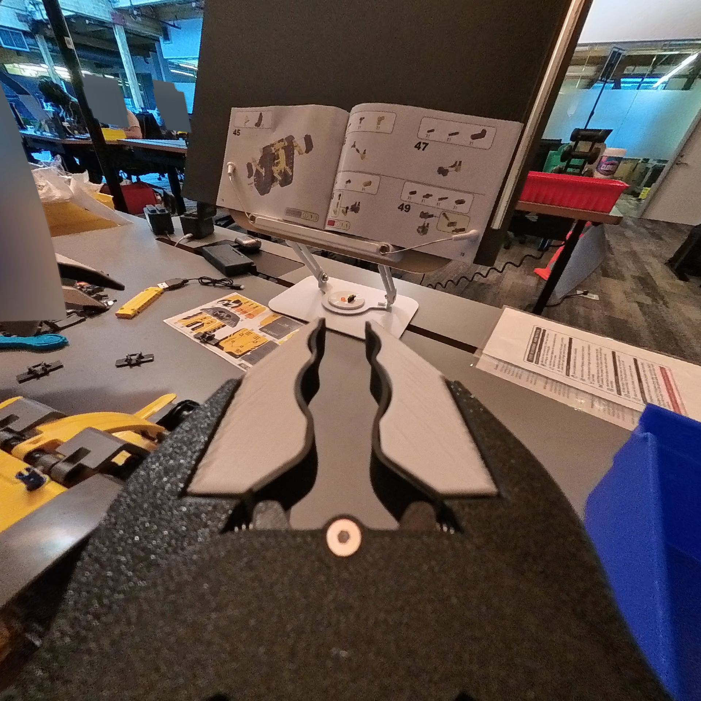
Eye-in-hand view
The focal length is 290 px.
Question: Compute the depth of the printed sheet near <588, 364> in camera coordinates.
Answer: 0.418 m

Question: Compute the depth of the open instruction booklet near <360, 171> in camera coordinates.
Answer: 0.315 m

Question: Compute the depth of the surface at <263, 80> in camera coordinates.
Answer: 0.364 m

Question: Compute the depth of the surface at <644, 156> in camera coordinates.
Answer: 4.605 m

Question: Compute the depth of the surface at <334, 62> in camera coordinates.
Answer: 0.322 m

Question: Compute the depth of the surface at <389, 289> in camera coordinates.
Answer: 0.457 m

